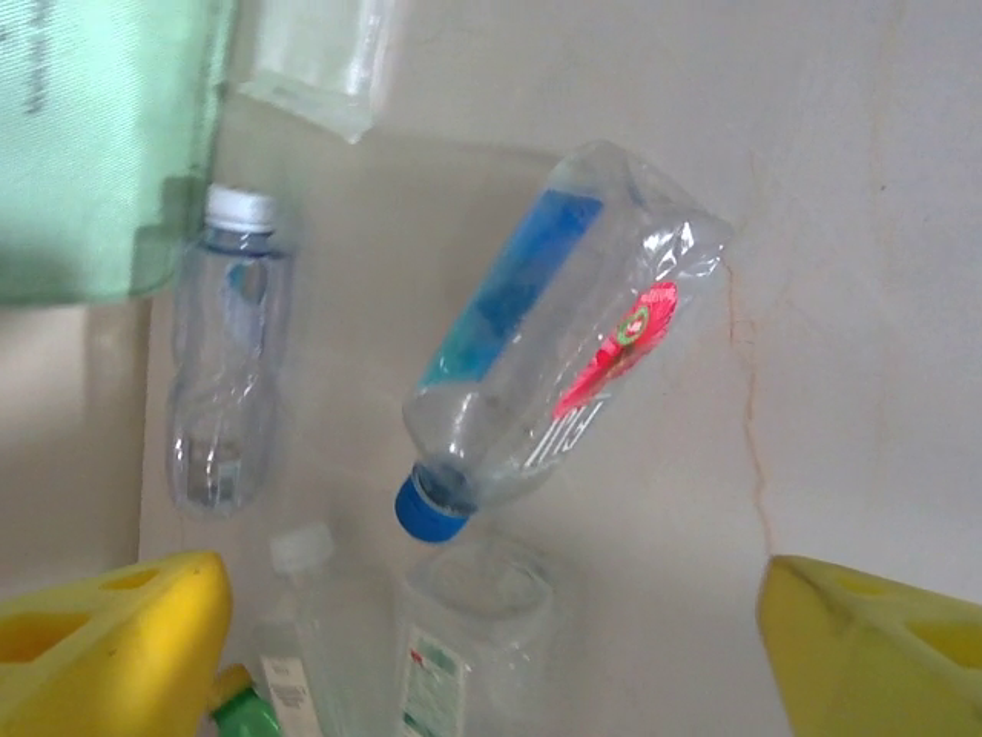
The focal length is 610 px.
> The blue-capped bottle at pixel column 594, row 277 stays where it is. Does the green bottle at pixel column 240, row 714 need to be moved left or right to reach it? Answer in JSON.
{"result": "right"}
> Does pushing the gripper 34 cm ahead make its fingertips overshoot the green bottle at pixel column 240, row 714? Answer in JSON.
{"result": true}
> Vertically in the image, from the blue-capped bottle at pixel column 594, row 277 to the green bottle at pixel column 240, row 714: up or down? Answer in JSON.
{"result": "down"}
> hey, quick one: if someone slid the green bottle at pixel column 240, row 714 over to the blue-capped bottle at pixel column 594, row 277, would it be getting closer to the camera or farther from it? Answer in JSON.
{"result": "closer"}
